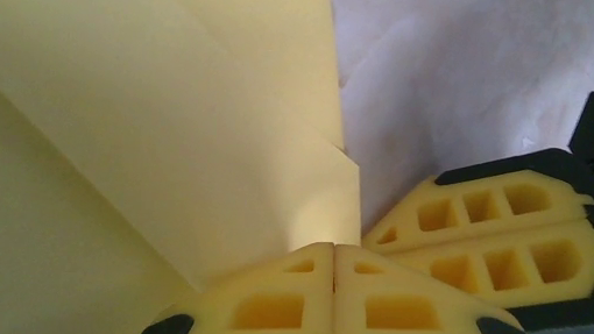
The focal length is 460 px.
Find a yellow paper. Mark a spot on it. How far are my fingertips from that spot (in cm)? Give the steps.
Where the fingertips would meet: pixel (334, 268), depth ≈ 9.4 cm
Yellow paper: pixel (214, 170), depth ≈ 8.9 cm
Ahead = object depth - fingertip depth = 8.9 - 9.4 = -0.5 cm
Right of the fingertips ≈ -2.3 cm
Down from the fingertips ≈ -2.1 cm
Straight-line distance = √(ahead² + right² + down²) = √((-0.5)² + (-2.3)² + (-2.1)²) = 3.2 cm
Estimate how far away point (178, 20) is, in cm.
7.7
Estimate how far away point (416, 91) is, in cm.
13.6
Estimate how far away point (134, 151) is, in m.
0.076
